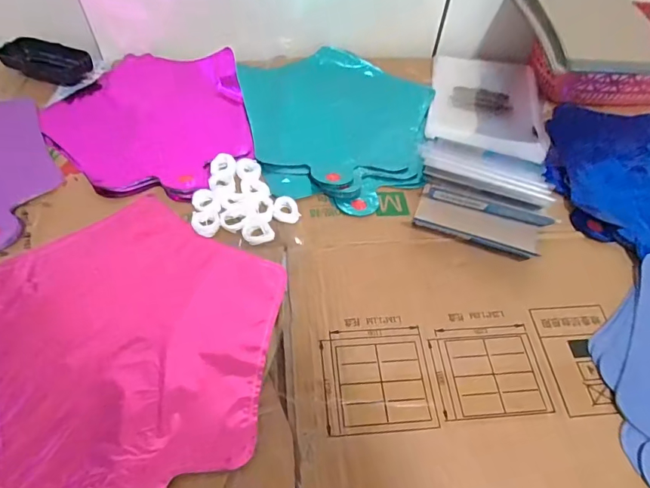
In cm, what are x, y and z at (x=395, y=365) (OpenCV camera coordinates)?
(5.5, 9.6, 33.6)

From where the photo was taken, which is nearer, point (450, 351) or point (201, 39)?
point (450, 351)

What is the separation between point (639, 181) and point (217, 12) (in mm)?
548

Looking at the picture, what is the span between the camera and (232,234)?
0.40m

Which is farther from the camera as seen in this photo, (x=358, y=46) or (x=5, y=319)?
(x=358, y=46)

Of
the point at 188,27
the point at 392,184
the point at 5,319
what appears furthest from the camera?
the point at 188,27

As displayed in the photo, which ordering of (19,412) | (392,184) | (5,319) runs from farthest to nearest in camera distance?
(392,184), (5,319), (19,412)

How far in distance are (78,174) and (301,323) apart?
0.29 metres

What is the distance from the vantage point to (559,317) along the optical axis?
368 millimetres

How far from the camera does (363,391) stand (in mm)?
322

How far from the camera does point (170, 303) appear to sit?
0.35m

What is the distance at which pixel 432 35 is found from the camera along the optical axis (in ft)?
2.09

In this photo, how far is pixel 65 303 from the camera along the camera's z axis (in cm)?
35.3

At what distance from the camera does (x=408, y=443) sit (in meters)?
0.30

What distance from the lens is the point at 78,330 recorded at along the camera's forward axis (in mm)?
339

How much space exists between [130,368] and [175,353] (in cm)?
3.4

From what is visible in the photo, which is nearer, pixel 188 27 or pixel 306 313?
pixel 306 313

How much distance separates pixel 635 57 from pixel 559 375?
0.34 meters

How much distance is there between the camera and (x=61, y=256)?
1.263 ft

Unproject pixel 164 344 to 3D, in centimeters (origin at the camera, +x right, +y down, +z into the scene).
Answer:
(-12.4, 7.8, 33.0)

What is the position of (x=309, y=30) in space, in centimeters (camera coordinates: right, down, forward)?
(-2.1, -28.8, 60.5)

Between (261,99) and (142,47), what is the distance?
196 millimetres
